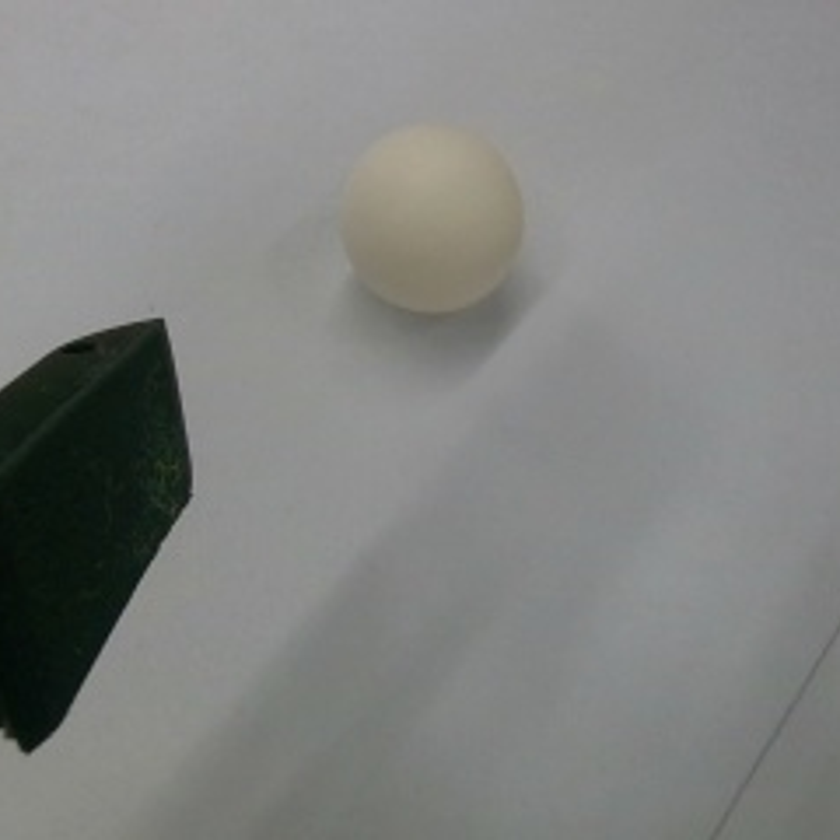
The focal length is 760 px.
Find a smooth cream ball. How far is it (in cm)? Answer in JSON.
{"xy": [432, 211], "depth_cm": 14.9}
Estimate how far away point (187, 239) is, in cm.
18.5
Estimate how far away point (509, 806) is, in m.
0.134
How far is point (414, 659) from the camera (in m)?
0.144
